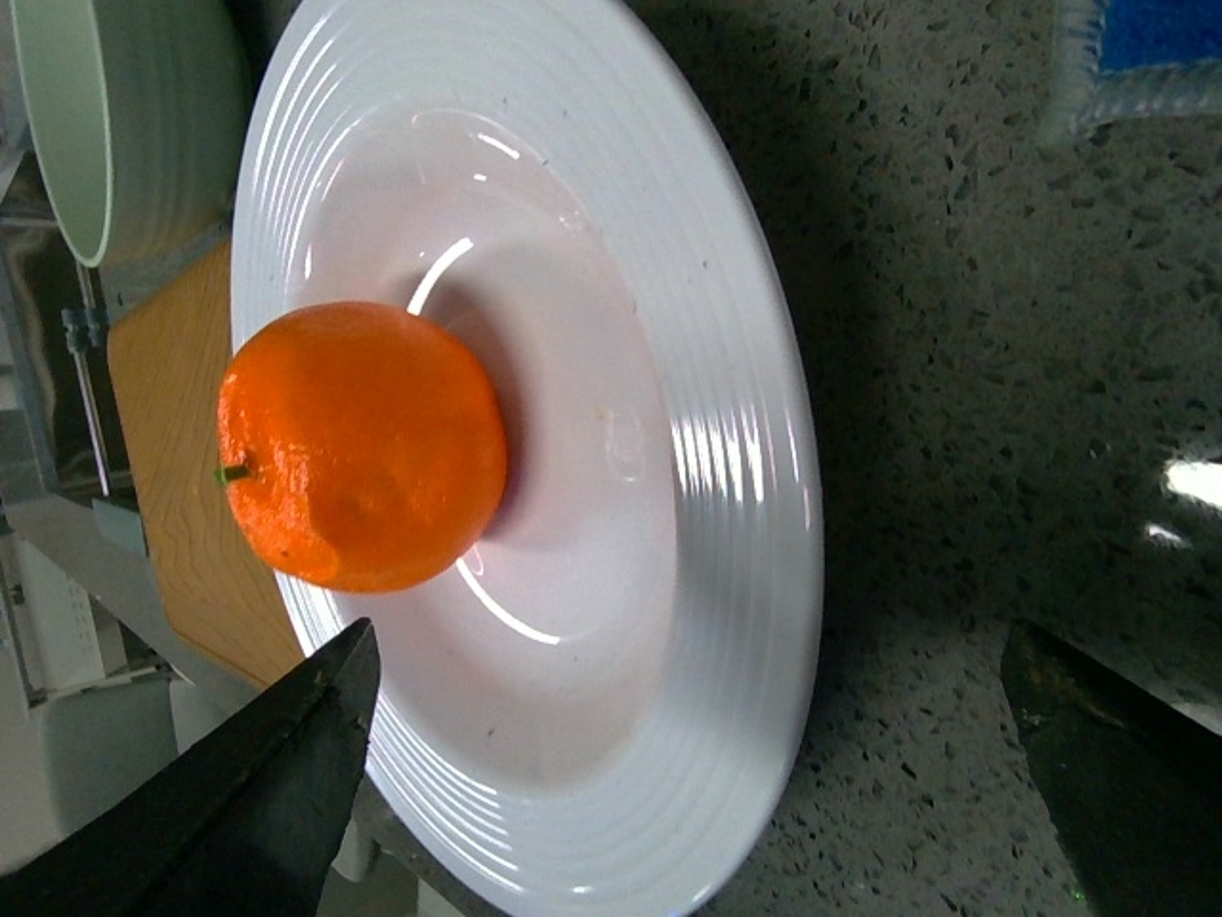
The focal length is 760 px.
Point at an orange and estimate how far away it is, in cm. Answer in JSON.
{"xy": [358, 419], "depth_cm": 16.3}
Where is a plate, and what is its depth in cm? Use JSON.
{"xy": [503, 167], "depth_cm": 16.1}
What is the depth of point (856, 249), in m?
0.125
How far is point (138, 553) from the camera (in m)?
0.625
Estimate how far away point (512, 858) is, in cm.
17.9
